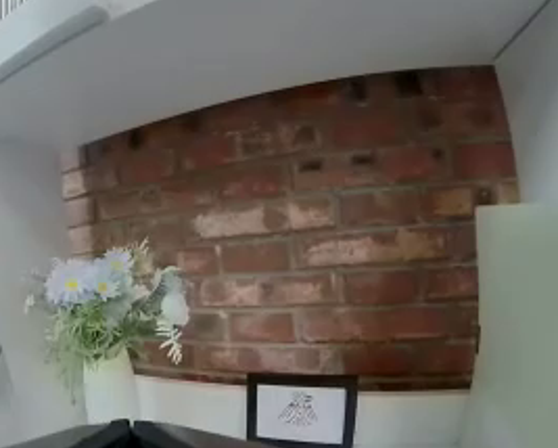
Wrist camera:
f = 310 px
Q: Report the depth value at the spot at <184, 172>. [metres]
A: Somewhere near 0.549 metres.
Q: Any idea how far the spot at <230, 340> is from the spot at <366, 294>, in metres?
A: It comes to 0.240 metres.
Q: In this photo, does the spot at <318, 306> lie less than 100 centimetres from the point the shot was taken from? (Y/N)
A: Y
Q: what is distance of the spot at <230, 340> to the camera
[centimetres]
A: Roughly 54.7 centimetres from the viewpoint.
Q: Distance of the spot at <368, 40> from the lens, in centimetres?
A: 37.2 centimetres, roughly.
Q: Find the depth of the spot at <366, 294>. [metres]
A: 0.535 metres or so.
